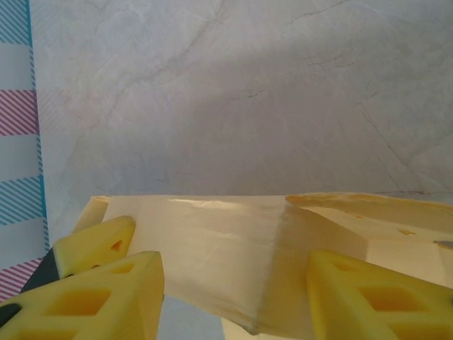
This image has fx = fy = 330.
For the fingertips to be even with the cardboard at <234, 251>, the arm must advance 0.7 cm.
